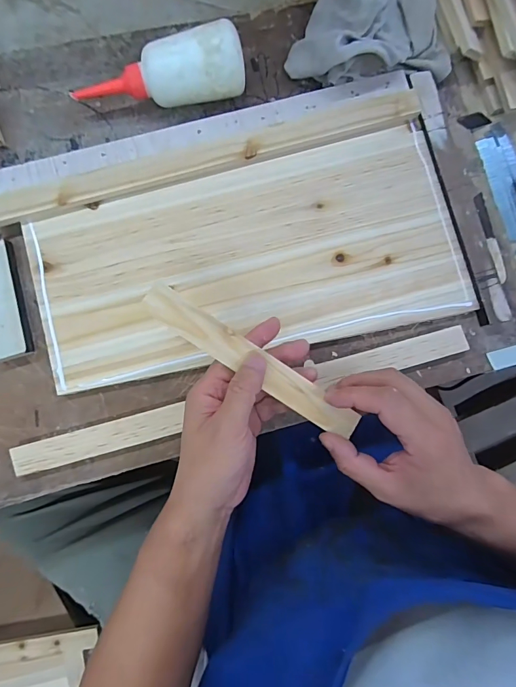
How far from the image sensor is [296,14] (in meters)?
0.44

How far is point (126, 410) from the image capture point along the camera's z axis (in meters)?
0.38

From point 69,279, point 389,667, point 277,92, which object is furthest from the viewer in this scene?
point 277,92

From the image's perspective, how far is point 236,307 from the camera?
1.269 feet

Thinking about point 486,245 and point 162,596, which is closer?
point 162,596

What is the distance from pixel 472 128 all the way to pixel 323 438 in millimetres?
394

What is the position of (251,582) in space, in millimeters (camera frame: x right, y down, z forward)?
(-7, 256, 417)

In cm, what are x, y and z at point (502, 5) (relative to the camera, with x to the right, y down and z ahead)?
(25.6, -35.4, 40.9)

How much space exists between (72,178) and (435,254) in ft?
1.23

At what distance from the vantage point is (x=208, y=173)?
0.40 metres

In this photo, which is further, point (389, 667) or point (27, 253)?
point (27, 253)

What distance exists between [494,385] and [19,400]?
1112mm

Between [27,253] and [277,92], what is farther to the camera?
[277,92]

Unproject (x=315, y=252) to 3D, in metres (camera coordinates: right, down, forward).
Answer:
(0.059, -0.093, 0.399)

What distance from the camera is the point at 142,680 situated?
292 mm

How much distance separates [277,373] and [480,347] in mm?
237

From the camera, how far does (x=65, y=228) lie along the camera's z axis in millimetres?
384

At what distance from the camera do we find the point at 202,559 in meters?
0.31

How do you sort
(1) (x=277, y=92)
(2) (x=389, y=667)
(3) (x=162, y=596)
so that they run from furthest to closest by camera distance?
(1) (x=277, y=92) > (3) (x=162, y=596) > (2) (x=389, y=667)

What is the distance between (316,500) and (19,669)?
1.794 feet

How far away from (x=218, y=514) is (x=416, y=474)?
0.503ft

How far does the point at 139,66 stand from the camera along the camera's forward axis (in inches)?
14.70

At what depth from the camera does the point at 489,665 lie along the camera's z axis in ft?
0.78
